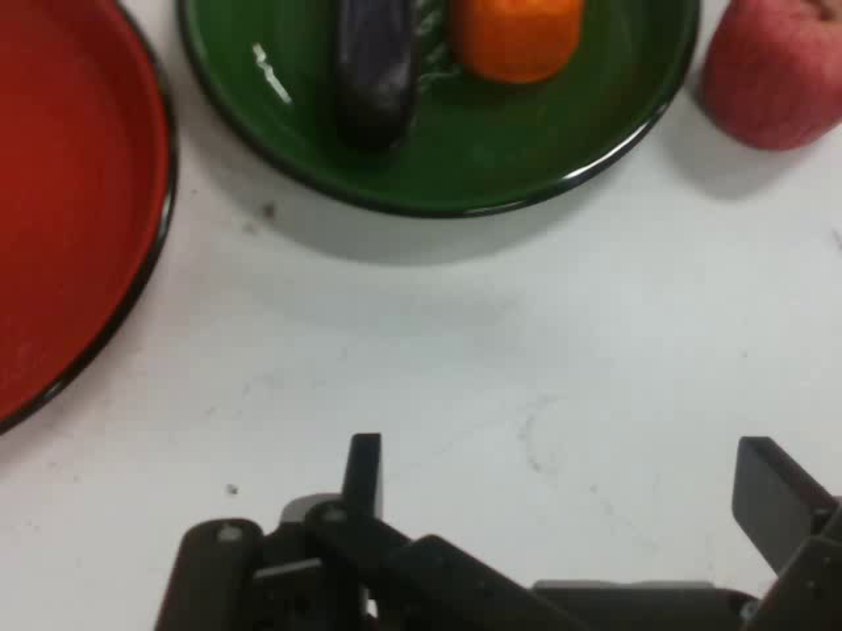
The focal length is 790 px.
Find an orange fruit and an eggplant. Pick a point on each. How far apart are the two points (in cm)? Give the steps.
Orange fruit: pixel (516, 37), depth ≈ 32.5 cm
Eggplant: pixel (375, 67), depth ≈ 30.9 cm
Offset across the image ≈ 5.9 cm
Depth offset = 32.5 - 30.9 = 1.6 cm
Total distance = √(offset across the image² + depth offset²) = √(5.9² + 1.6²) = 6.1 cm
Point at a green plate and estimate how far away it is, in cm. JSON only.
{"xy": [526, 158], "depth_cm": 34.0}
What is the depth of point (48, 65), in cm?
34.6
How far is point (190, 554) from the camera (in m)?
0.116
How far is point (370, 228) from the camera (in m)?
0.339
